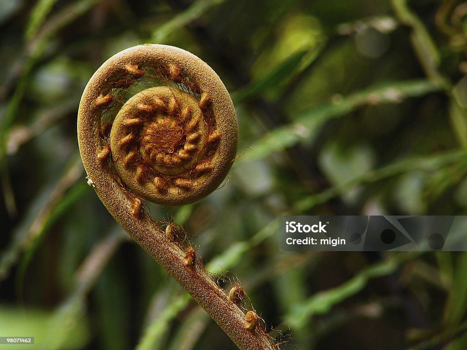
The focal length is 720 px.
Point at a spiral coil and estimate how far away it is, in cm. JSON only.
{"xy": [162, 122], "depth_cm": 23.1}
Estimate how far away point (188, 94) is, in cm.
23.0
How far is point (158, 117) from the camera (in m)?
0.231
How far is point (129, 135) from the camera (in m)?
0.227
